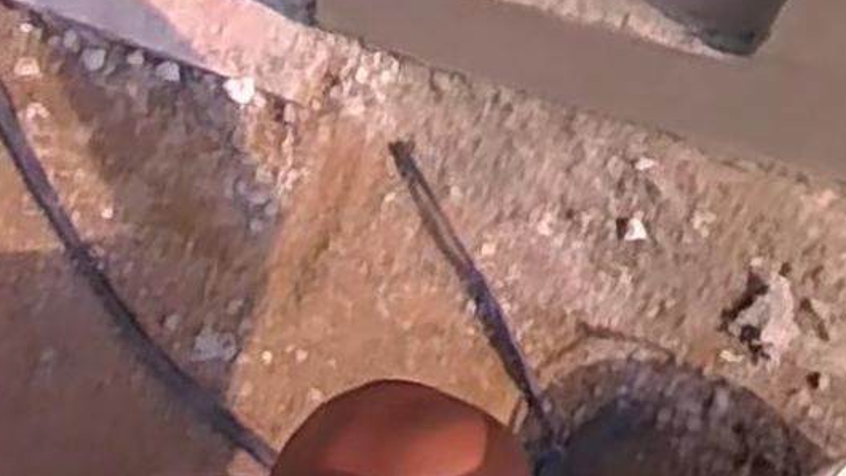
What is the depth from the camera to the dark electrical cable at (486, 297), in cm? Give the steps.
Edge pixels: (395, 140), (563, 448)
Actual span across the view ≈ 23.5 cm
Span in the image = √((563 - 395)² + (448 - 140)²) = 351 px
Focal length ≈ 1250 px
Distance from the camera = focal length · actual span / span in the image = 1250 · 23.5 / 351 = 83.7 cm
